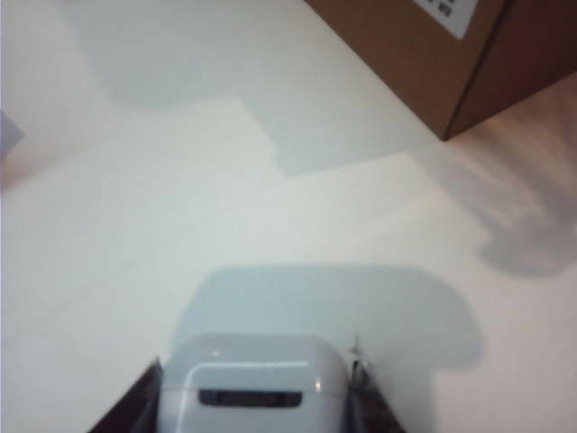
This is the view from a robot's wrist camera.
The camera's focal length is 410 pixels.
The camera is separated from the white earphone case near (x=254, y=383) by 0.082 m.
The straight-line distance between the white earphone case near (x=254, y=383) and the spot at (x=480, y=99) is 0.113 m.
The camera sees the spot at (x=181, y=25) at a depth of 0.178 m.
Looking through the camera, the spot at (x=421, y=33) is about 0.129 m away.
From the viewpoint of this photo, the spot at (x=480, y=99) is 0.135 m away.
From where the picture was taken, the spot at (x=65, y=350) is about 0.115 m away.
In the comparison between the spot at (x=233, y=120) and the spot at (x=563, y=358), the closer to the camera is the spot at (x=563, y=358).
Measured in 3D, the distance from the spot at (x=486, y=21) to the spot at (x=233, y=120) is 0.088 m.
